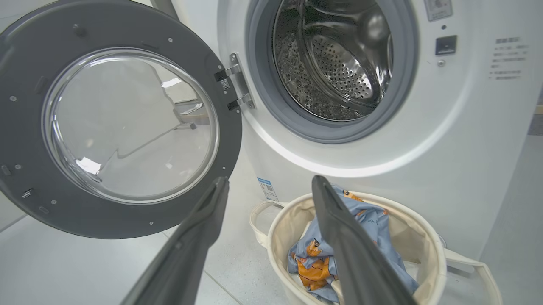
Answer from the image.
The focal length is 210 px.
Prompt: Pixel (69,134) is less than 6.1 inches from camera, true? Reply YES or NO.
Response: NO

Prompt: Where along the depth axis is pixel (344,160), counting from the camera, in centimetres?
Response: about 50.9 centimetres

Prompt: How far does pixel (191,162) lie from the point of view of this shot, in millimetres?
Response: about 512 millimetres

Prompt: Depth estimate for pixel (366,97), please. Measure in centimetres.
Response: about 78.8 centimetres

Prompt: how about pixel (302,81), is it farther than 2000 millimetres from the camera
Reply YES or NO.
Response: NO

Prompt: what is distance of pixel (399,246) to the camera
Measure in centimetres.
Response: about 47.1 centimetres

